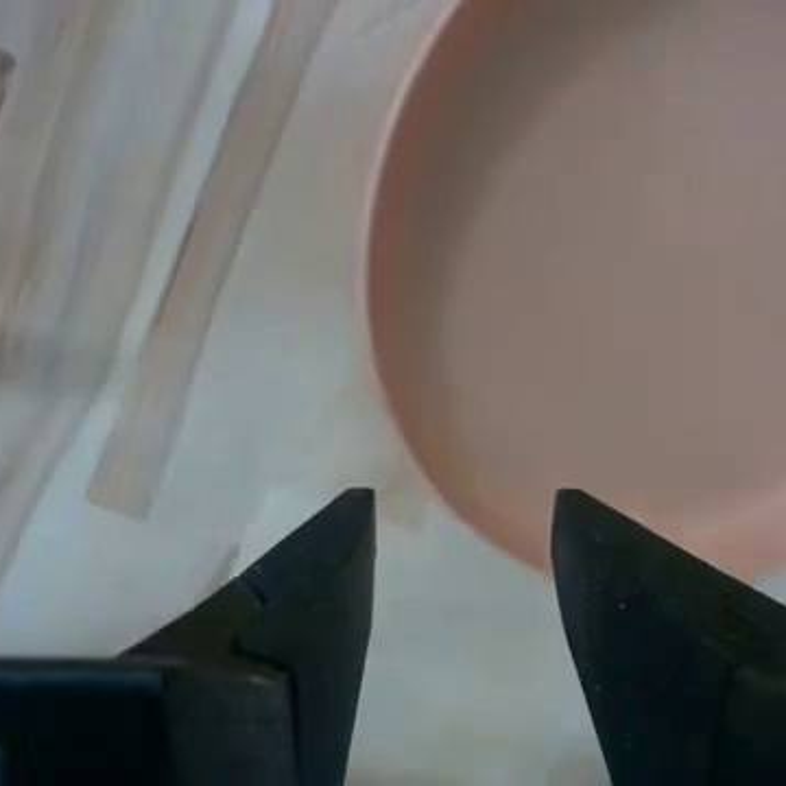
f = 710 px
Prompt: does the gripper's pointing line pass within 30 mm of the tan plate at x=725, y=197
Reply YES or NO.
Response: NO

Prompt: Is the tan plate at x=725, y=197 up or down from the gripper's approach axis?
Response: up

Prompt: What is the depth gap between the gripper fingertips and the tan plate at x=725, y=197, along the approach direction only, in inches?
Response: 4.0 in

